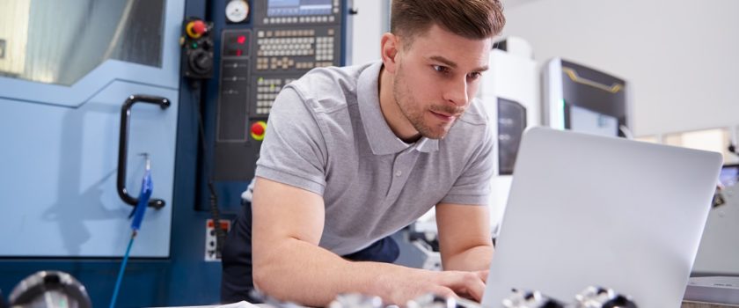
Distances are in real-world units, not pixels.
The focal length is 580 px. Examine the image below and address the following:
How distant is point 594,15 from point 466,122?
3.79m

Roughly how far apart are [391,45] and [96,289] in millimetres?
1181

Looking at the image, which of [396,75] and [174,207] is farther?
[174,207]

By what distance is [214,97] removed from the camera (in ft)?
6.47

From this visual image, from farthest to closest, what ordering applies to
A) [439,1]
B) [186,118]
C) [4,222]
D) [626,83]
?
[626,83]
[186,118]
[4,222]
[439,1]

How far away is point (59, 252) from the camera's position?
1699mm

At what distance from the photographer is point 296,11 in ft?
6.49

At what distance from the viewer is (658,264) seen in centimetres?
78

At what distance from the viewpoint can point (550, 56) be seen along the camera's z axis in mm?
4945

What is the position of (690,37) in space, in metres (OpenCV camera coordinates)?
(2.22, -0.81, 4.02)

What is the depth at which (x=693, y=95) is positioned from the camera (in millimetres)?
3957

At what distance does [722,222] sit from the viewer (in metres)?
1.09

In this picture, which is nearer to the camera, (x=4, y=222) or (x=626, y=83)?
(x=4, y=222)

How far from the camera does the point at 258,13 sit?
1995 mm

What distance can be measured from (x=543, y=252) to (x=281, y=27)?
1.49 metres

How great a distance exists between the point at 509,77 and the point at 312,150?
1761 millimetres

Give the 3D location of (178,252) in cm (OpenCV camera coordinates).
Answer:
(-63, 32, 190)

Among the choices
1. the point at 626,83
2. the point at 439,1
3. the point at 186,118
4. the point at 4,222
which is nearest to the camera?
the point at 439,1

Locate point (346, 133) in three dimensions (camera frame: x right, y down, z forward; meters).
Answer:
(-0.05, -0.04, 1.20)

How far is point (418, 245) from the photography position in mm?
2102

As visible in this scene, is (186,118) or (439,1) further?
(186,118)

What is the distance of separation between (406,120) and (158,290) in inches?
42.8

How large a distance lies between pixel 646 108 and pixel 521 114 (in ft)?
6.76
